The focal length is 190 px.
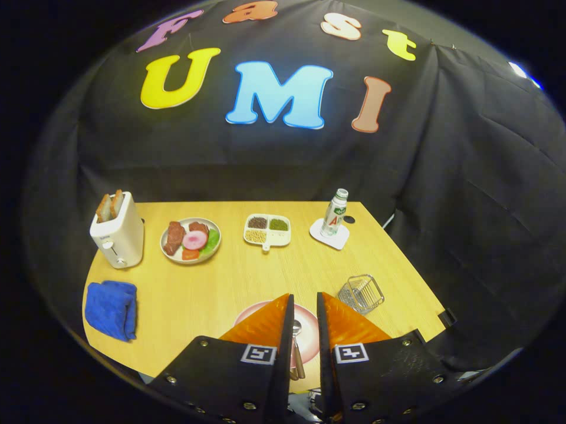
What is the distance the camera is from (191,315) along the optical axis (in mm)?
343

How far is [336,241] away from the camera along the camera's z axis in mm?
650

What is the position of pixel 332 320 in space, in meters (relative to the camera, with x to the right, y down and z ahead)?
(0.028, 0.077, 0.096)

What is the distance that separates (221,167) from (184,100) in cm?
33.8

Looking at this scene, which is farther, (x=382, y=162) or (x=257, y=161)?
(x=382, y=162)

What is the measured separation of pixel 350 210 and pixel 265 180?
16.96 inches

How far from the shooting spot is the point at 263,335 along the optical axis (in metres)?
0.083

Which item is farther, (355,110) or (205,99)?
(355,110)

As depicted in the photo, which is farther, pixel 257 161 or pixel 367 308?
pixel 257 161

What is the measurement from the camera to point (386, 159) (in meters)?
0.797

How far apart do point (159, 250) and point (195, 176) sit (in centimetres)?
34.3

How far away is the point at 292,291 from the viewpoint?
0.459 meters

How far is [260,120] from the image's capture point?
59.1 centimetres

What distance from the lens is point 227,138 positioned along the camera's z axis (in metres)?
0.610

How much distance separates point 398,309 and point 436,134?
94.5 centimetres

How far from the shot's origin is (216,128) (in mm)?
578

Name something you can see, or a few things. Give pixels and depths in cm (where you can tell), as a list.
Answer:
- white square coaster (329, 235): 66.2 cm
- light wooden table (256, 277): 48.4 cm
- folded blue cloth (111, 309)
- empty silver wire cutlery holder (361, 292)
- round pink plate (310, 341): 32.4 cm
- green label (336, 211): 60.5 cm

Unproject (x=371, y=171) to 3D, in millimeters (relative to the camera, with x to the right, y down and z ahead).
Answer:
(420, -228, 829)
